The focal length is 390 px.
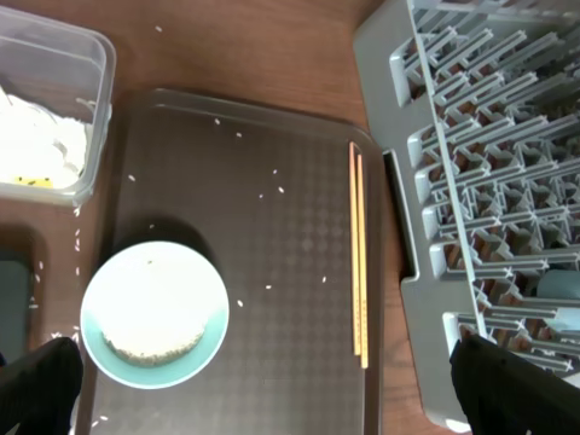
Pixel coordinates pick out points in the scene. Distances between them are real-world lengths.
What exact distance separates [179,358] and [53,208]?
7.08 inches

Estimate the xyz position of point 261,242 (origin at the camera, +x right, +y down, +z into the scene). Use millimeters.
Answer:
(-30, 26, 412)

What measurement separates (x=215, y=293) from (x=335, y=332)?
0.146 meters

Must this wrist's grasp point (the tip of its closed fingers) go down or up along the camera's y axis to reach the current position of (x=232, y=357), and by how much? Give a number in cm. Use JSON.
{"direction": "down", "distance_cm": 10.4}

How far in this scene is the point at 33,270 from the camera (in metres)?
0.335

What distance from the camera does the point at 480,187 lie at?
524mm

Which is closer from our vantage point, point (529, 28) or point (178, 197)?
point (178, 197)

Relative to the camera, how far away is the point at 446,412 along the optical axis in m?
0.424

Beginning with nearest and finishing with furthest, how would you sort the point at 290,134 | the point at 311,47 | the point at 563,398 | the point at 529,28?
the point at 563,398, the point at 290,134, the point at 311,47, the point at 529,28

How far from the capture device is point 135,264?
35.5 cm

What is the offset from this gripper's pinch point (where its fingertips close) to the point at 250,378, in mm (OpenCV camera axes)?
(-33, 126, 291)

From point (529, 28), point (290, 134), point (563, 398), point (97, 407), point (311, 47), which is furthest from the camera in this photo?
point (529, 28)

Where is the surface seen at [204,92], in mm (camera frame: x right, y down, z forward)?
(-93, -135, 420)

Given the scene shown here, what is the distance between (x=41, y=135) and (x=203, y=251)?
0.177 meters

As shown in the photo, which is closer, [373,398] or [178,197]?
[178,197]

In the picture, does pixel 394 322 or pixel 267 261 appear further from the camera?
pixel 394 322

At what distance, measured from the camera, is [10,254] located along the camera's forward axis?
0.330 m

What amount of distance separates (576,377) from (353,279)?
31.7 centimetres

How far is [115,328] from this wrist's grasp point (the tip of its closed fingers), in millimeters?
292

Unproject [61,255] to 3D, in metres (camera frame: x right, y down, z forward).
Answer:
(-0.208, 0.035, 0.344)

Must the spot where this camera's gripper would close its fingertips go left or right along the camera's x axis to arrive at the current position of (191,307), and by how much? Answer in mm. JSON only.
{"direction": "left", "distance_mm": 88}

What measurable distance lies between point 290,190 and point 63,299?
24.7 centimetres

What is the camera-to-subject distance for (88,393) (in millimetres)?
334

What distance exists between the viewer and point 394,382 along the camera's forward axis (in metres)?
0.446

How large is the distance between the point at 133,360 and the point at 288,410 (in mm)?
162

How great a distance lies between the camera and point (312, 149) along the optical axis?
0.450 m

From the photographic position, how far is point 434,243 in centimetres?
41.6
